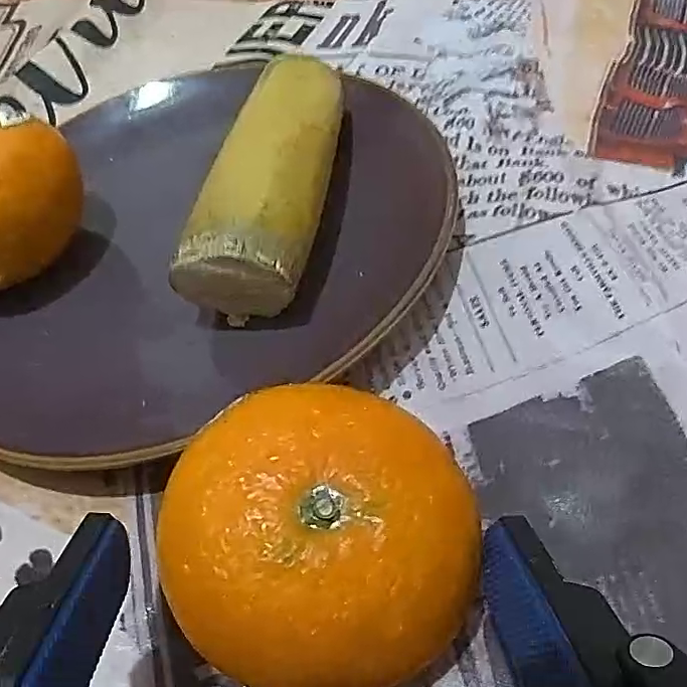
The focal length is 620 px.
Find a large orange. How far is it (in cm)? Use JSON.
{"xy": [317, 522], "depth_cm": 9.8}
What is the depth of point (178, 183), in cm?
22.8
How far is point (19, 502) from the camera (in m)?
0.159
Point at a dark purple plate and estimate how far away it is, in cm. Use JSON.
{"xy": [81, 367], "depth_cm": 18.3}
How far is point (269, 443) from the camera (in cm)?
10.7
